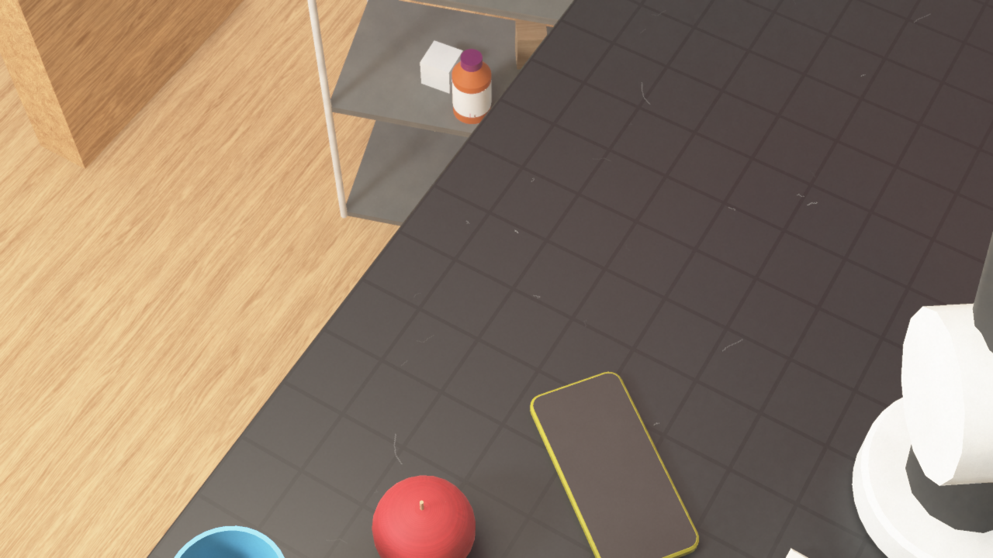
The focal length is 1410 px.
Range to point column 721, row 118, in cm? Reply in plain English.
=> The picture puts point column 721, row 118 at a depth of 117.1cm.
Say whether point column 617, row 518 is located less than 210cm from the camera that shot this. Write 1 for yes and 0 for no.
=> 1
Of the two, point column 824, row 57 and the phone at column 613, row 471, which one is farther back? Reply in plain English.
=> Looking at point column 824, row 57 and the phone at column 613, row 471, the one further back is point column 824, row 57.
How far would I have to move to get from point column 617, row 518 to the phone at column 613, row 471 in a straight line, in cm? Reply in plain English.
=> Measured in 3D, the distance from point column 617, row 518 to the phone at column 613, row 471 is 3.5cm.
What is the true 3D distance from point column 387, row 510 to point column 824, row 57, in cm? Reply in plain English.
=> In the real scene, point column 387, row 510 and point column 824, row 57 are separated by 56.6cm, point to point.
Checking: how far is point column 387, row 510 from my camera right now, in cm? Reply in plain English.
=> The depth at point column 387, row 510 is 92.1cm.
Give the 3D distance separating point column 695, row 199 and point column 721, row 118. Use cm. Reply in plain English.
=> As the crow flies, point column 695, row 199 to point column 721, row 118 is 8.8cm.
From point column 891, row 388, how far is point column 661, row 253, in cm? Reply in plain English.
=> The distance separating point column 891, row 388 and point column 661, row 253 is roughly 20.1cm.
